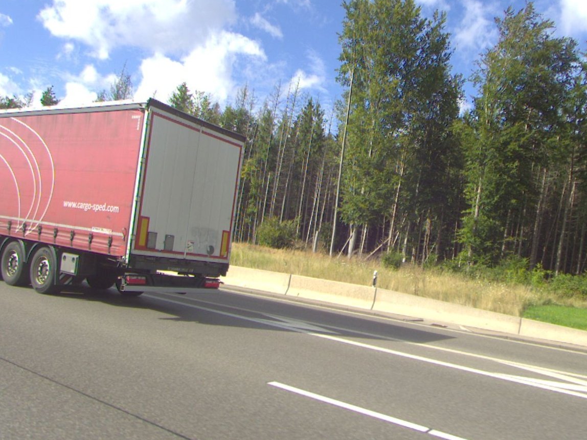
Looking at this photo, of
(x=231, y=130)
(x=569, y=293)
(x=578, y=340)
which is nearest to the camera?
(x=231, y=130)

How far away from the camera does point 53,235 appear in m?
11.3

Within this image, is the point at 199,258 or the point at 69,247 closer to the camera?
the point at 199,258

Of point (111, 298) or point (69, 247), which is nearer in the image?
point (69, 247)

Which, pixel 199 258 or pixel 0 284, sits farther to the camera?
pixel 0 284

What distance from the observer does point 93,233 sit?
10432 mm

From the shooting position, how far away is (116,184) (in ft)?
33.4

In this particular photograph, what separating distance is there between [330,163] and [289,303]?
56.7m

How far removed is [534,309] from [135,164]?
727 inches

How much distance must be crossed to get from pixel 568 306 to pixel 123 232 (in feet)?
76.9

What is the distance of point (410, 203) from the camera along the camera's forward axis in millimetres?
61348

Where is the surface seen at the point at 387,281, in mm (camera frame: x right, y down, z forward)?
(4273, 2683, 22440)

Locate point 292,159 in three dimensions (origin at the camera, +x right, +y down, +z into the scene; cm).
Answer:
(7, -836, 7482)

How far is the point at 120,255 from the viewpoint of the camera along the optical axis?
32.2 feet

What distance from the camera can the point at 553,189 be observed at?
7235 cm

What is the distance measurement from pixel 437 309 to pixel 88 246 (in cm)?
1050

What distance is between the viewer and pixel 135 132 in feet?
32.8

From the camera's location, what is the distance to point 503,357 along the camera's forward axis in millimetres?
10174

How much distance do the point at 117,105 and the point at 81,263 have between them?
10.2 ft

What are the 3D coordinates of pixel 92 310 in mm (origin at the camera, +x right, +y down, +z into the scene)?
(-3822, 1699, 10147)

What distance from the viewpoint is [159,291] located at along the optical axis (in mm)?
9199

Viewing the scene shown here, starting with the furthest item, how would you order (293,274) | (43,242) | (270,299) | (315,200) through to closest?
(315,200)
(293,274)
(270,299)
(43,242)

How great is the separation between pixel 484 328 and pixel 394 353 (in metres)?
7.20
